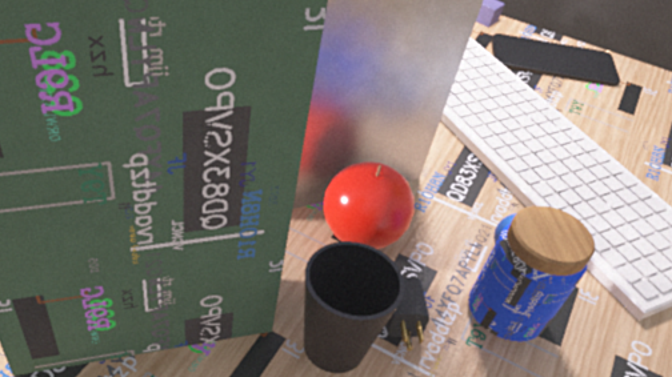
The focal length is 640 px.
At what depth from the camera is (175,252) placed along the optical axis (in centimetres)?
39.9

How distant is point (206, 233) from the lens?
1.302 ft

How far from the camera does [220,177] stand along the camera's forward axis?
36.9 centimetres

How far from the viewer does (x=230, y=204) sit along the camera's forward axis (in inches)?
15.20

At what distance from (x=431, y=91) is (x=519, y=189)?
6.00 inches

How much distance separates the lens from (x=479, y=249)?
1.997 ft

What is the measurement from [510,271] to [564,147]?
0.895 feet

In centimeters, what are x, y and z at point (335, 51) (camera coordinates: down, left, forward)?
(-10.4, 0.2, 50.2)

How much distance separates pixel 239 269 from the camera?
1.421 feet

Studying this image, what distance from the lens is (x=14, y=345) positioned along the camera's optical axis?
41.0 cm

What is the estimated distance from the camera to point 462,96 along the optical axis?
760 mm

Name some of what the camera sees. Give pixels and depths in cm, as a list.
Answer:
- box (107, 109): 31.1 cm
- phone (555, 59): 87.1 cm
- keyboard (584, 185): 67.5 cm

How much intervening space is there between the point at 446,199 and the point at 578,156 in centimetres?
15.9

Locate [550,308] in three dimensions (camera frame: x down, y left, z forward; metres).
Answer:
(0.092, -0.161, 0.503)

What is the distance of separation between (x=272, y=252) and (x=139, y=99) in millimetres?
157
